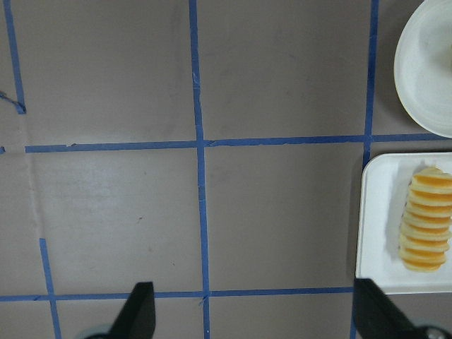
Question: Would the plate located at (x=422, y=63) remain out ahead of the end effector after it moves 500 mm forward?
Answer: no

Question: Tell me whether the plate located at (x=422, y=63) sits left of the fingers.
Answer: no

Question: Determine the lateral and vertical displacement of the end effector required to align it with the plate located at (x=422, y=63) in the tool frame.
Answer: right 248 mm, up 167 mm

